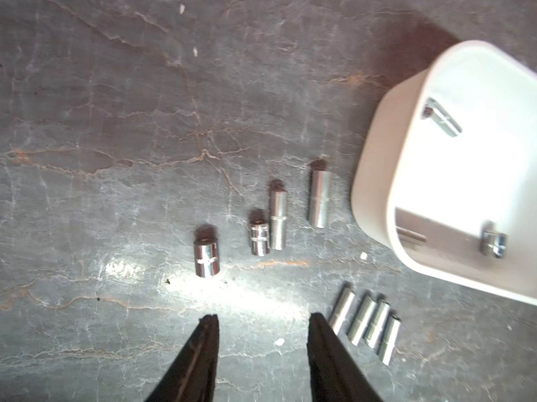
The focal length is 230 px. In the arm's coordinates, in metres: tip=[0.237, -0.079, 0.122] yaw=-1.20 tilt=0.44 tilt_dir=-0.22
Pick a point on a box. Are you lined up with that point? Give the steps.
Box: at (371, 190)
Spot straight below the gripper: (229, 242)
Error right in the image ≈ 0.107 m
Error up in the image ≈ 0.044 m
Image right, in the arm's axes = (cos(yaw), sin(yaw)) = (cos(-1.20), sin(-1.20)) = (0.362, -0.932)
Image up, in the arm's axes = (-sin(yaw), cos(yaw)) = (0.932, 0.362)
Move = error right × image right + error up × image up = 0.107 × (0.362, -0.932) + 0.044 × (0.932, 0.362) = (0.080, -0.084) m
New position = tip + move = (0.237, -0.079) + (0.080, -0.084) = (0.317, -0.163) m
Length of the move = √(0.080² + (-0.084)²) = 0.116 m
Lined up (within 0.02 m)? 0.116 ≥ 0.02, so no
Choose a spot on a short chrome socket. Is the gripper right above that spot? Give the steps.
Short chrome socket: at (493, 244)
Spot straight below the gripper: (229, 242)
Error right in the image ≈ 0.299 m
Error up in the image ≈ -0.022 m
Image right, in the arm's axes = (cos(yaw), sin(yaw)) = (cos(-1.20), sin(-1.20)) = (0.362, -0.932)
Image up, in the arm's axes = (-sin(yaw), cos(yaw)) = (0.932, 0.362)
Move = error right × image right + error up × image up = 0.299 × (0.362, -0.932) + (-0.022) × (0.932, 0.362) = (0.088, -0.287) m
New position = tip + move = (0.237, -0.079) + (0.088, -0.287) = (0.325, -0.366) m
Length of the move = √(0.088² + (-0.287)²) = 0.300 m
Lined up (within 0.02 m)? 0.300 ≥ 0.02, so no
